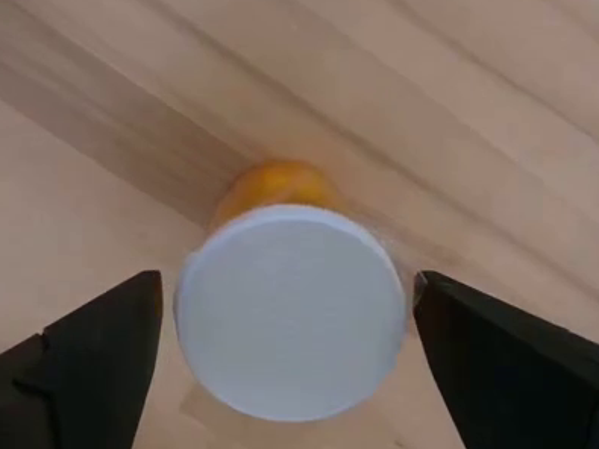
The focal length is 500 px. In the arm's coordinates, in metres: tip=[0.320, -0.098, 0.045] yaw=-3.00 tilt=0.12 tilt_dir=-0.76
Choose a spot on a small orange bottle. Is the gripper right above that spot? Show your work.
Small orange bottle: pixel (285, 298)
Where the gripper would land: (296, 288)
Gap right in the image: about -0.003 m
Gap up in the image: about 0.003 m
Image right, in the arm's axes = (cos(yaw), sin(yaw)) = (cos(-3.00), sin(-3.00)) = (-0.990, -0.141)
Image up, in the arm's axes = (-sin(yaw), cos(yaw)) = (0.141, -0.990)
Move = gap right * image right + gap up * image up = -0.003 * (-0.990, -0.141) + 0.003 * (0.141, -0.990) = (0.003, -0.003) m
New position = tip + move = (0.320, -0.098) + (0.003, -0.003) = (0.323, -0.101) m
Distance to move = sqrt(0.003^2 + (-0.003)^2) = 0.004 m
Lined up (within 0.02 m)? 0.004 < 0.02, so yes
